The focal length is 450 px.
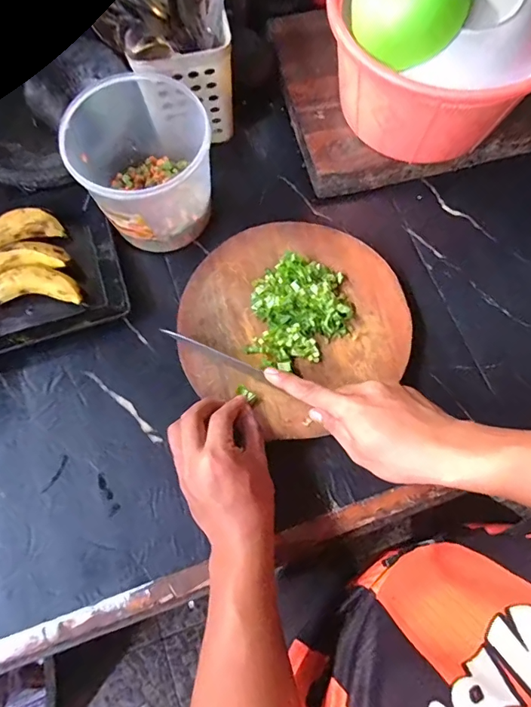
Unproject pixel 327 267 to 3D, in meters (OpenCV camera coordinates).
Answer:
(0.073, -0.102, 0.524)

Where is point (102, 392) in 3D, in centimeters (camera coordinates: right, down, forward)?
(-18.4, 4.4, 50.1)

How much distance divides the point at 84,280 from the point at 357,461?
1.290 feet

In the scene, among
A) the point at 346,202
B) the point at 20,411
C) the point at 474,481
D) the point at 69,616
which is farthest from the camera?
the point at 346,202

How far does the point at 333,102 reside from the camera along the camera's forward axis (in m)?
0.579

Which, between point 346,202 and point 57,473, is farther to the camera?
point 346,202

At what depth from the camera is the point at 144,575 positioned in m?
0.446

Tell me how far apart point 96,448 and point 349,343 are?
30.1 centimetres

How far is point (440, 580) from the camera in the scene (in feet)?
1.052

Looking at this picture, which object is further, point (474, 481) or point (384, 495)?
point (384, 495)

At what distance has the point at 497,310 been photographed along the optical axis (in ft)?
1.736

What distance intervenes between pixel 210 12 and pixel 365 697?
65.3cm

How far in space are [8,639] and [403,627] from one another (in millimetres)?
370

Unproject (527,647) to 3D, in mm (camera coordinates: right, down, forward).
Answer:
(132, 149, 225)

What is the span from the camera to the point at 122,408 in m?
0.495

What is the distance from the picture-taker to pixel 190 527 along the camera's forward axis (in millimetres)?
459

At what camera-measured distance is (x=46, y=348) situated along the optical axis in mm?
517

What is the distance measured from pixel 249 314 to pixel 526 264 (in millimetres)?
345

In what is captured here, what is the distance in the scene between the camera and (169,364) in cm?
51.1

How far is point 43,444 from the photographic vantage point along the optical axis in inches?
19.06

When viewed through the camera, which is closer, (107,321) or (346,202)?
(107,321)

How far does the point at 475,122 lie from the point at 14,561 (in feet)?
2.145

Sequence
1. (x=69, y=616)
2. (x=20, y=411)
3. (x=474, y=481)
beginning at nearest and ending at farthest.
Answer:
(x=474, y=481) → (x=69, y=616) → (x=20, y=411)
